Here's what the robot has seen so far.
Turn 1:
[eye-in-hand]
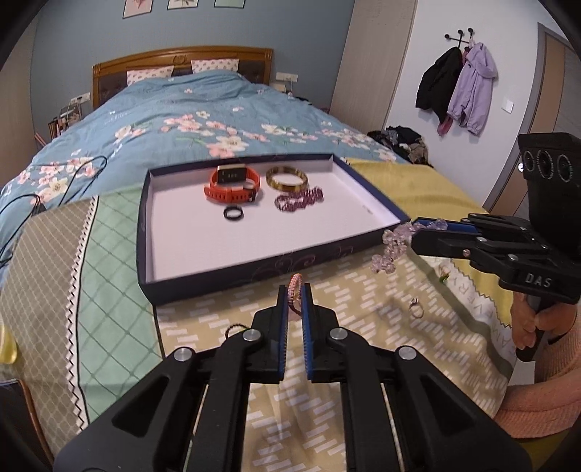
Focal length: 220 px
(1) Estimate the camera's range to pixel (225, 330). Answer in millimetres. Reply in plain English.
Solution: I'd estimate 153 millimeters.
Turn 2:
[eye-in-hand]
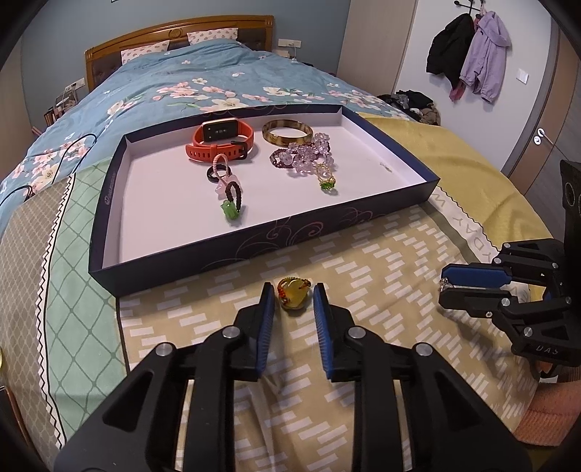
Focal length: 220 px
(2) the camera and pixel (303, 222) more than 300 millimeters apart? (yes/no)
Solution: no
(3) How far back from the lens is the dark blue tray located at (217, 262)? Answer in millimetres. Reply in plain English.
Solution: It's 130 millimeters away.
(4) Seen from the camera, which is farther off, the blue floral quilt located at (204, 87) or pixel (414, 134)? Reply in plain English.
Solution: The more distant is the blue floral quilt located at (204, 87).
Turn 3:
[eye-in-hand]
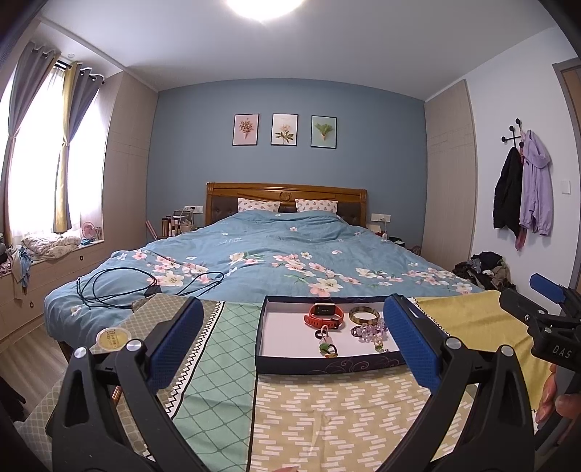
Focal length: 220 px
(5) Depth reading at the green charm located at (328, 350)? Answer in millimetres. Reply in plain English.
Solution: Approximately 309 millimeters.
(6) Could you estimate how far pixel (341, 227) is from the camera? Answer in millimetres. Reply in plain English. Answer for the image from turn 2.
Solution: The camera is 167 millimeters from pixel (341, 227).
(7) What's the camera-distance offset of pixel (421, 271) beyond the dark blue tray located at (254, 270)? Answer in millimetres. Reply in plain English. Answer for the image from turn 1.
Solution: Just about 60 millimeters.
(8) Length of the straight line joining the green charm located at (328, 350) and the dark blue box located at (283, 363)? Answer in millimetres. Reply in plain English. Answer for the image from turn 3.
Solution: 91 millimeters or so.
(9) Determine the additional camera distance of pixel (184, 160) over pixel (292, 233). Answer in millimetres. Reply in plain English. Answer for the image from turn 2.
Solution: Close to 61 millimeters.
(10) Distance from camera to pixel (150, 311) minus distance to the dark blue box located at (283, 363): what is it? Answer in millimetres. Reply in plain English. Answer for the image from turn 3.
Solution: 103 millimeters.
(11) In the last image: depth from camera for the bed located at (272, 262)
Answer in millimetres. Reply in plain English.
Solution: Roughly 866 millimeters.
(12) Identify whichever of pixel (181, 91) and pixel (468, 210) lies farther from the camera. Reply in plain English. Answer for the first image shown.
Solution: My answer is pixel (181, 91).
